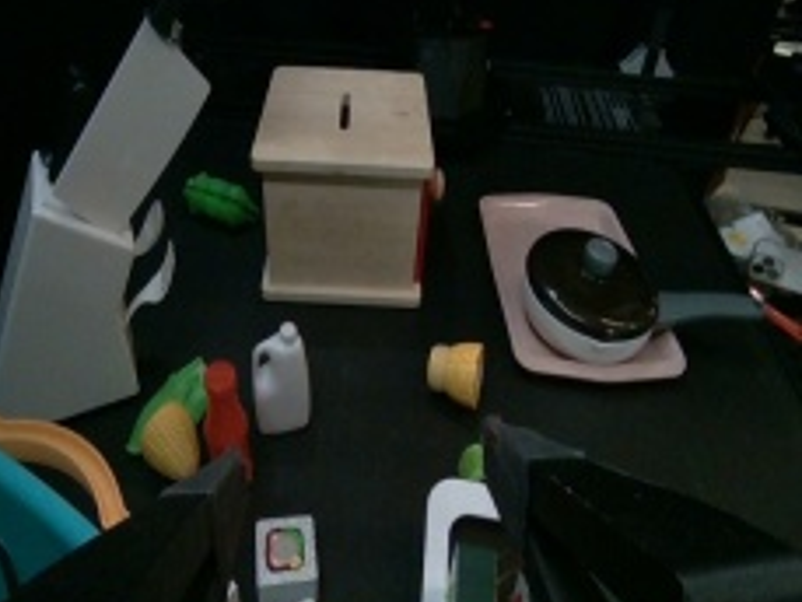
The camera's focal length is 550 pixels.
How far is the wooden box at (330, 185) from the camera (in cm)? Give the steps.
Actual size ~ 12.7 cm
Endpoints: (265, 182), (423, 190)
Size in the image = sqrt((423 - 265)**2 + (190 - 182)**2) = 158 px
Distance = focal length * actual size / size in the image = 550 * 12.7 / 158 = 44.2 cm
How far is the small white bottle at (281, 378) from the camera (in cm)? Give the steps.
Actual size ~ 3.6 cm
Endpoints: (253, 378), (306, 378)
Size in the image = 306 - 253 = 53 px
Distance = focal length * actual size / size in the image = 550 * 3.6 / 53 = 37.4 cm
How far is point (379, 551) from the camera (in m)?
0.355
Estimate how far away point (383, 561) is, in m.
0.352
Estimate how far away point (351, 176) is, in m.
0.438
